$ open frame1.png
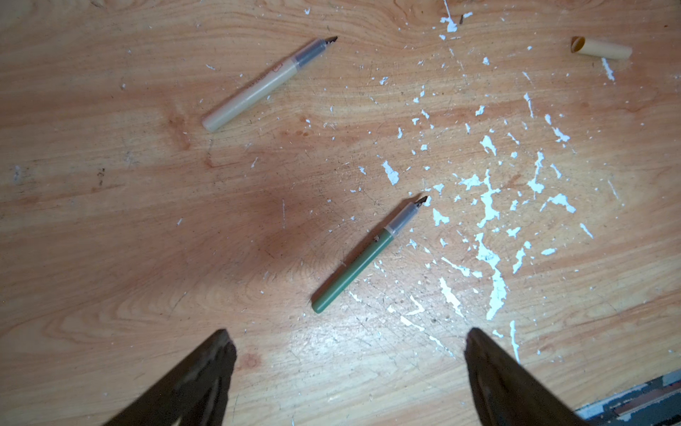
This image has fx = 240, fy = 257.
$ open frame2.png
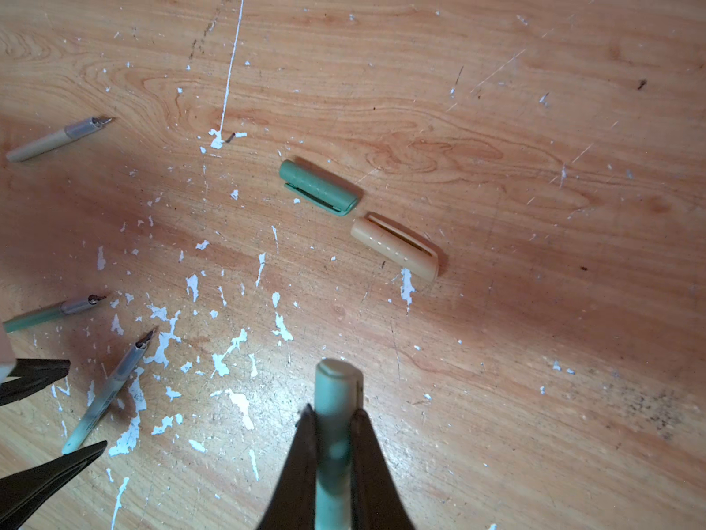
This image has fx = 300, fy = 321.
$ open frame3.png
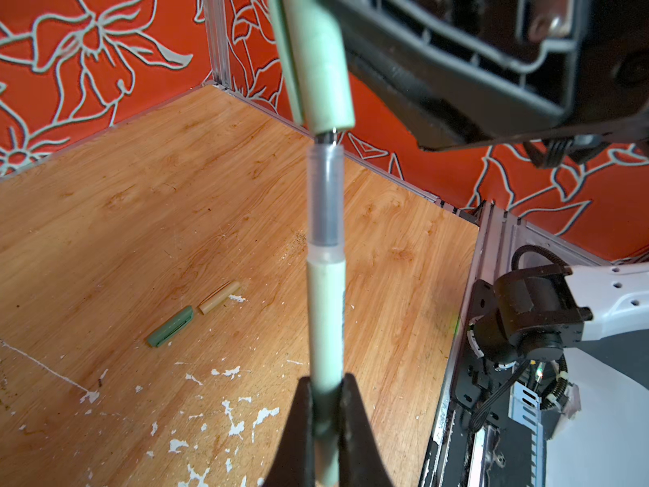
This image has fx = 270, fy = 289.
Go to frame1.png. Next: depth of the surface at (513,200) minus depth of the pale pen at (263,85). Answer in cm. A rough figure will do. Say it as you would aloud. four centimetres
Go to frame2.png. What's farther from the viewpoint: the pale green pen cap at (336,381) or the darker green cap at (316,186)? the darker green cap
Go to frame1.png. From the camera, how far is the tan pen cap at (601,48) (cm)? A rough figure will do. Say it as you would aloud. twenty-four centimetres
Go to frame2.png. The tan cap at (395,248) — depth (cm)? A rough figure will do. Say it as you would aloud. eighteen centimetres
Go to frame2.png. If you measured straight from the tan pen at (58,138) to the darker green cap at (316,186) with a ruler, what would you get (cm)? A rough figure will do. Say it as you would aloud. twenty-five centimetres
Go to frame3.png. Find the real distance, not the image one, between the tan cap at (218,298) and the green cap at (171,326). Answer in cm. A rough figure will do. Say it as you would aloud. six centimetres
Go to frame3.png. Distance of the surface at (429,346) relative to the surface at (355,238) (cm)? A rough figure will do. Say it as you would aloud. nineteen centimetres
